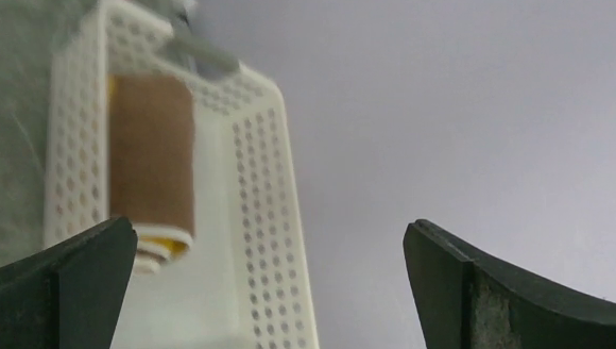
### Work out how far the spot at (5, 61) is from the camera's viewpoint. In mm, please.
324

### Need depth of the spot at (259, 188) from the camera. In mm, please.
462

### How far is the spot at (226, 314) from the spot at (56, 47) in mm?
276

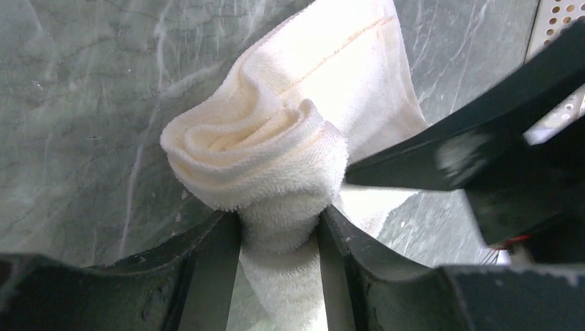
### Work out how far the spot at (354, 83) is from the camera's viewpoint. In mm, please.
185

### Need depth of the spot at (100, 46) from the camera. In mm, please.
102

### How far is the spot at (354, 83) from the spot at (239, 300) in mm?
144

